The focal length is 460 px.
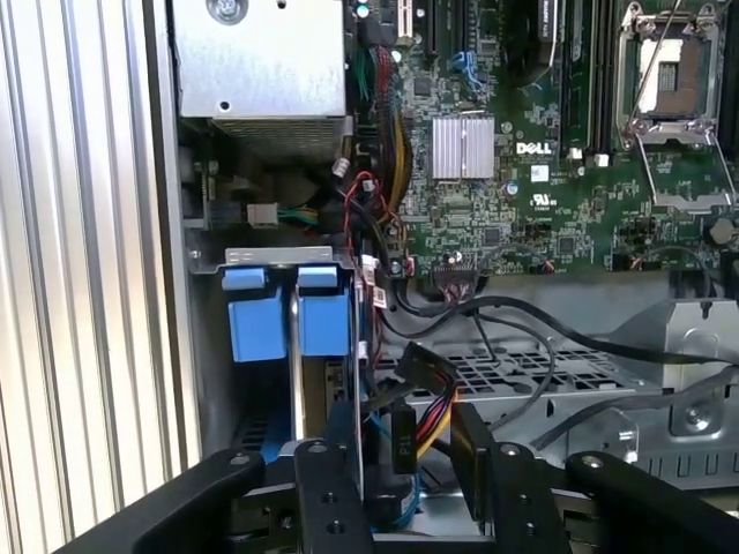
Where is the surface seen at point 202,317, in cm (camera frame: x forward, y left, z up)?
(20.0, 7.4, -1.6)

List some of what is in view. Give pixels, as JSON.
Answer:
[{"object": "cable plug", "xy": [407, 433]}]

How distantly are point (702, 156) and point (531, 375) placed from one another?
215 mm

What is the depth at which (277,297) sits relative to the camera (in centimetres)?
19.4

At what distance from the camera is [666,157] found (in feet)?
1.108

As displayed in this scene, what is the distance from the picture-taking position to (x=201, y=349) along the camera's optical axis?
0.675 ft

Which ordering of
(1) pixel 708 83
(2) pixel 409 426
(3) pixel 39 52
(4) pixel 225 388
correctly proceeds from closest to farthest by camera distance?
(2) pixel 409 426, (4) pixel 225 388, (3) pixel 39 52, (1) pixel 708 83

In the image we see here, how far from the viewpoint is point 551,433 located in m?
0.260

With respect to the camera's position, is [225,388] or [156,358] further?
[156,358]

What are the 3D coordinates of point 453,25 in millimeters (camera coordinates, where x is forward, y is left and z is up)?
(309, -56, 175)

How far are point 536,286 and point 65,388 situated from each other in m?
0.372

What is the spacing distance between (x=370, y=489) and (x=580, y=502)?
0.493 feet

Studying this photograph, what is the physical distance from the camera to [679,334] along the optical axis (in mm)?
271

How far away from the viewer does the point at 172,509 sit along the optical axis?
0.278 ft

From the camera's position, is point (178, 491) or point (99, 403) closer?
point (178, 491)

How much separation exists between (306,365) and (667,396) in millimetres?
190

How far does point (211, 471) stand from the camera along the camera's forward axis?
0.099 metres

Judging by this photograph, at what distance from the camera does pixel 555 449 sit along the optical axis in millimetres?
270
